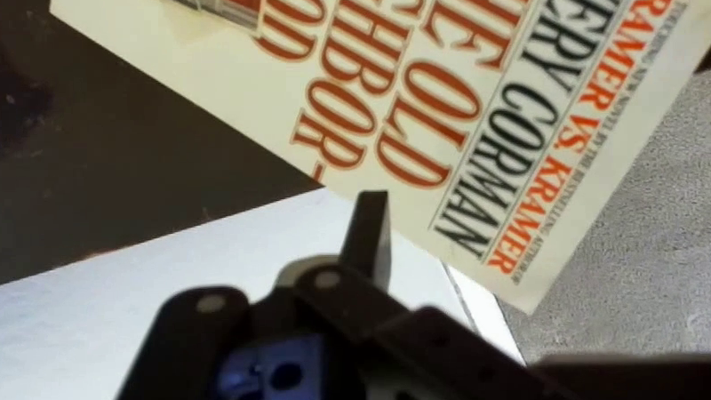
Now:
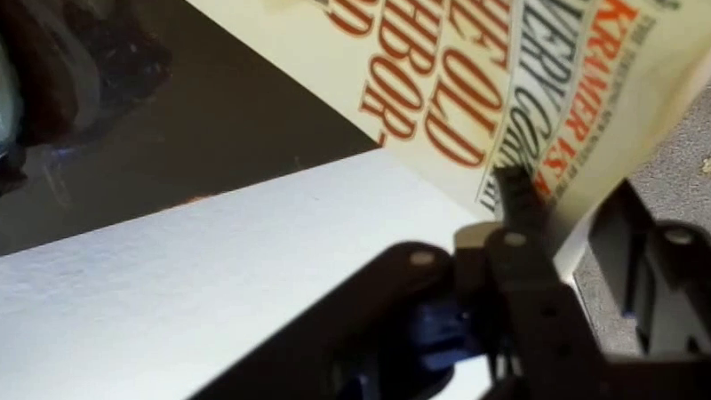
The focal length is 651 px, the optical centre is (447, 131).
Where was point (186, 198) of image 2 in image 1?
[81, 253]
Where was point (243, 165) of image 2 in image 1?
[145, 217]
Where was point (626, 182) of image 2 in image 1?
moved
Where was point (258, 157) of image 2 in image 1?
[160, 208]
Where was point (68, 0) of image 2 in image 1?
out of view
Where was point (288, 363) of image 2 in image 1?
on the gripper
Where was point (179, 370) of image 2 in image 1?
out of view
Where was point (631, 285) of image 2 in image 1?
on the gripper
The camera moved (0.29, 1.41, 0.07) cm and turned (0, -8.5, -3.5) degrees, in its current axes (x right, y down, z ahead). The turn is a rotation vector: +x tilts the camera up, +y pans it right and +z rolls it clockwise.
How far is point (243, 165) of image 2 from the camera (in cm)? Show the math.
In image 1: (145, 217)
Lens distortion: small
Without the rotation = (145, 217) rotated by (0, 8.5, 3.5) degrees = (251, 198)
Parallax in y = 198 − 165 = 33 px
Pixels from centre = 198 − 131 = 67 px
Depth = (focal length × move down − pixels from centre × move ahead) / parallax = (651 × 1.41 − 67 × 0.07) / 33 = (917.91 − 4.69) / 33 = 913.22 / 33 = 27.7 cm
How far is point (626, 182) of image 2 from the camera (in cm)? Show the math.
In image 1: it moved, so can't triangulate
Estimated depth ≈ 15.5 cm
